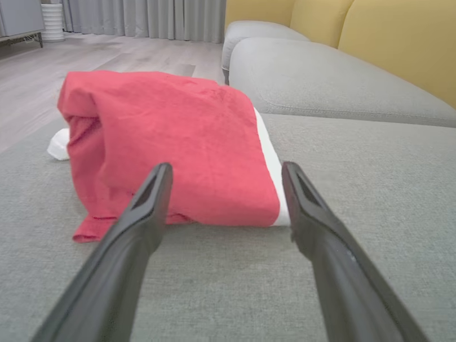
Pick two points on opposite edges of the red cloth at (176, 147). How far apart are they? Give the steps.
Physical size ≈ 16.7 cm
Edges: (70, 157), (259, 141)
Size in pixels = sqrt((259 - 70)^2 + (157 - 141)^2) = 190 px
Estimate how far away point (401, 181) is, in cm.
29.0
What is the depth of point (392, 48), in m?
1.070
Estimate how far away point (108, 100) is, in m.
0.183
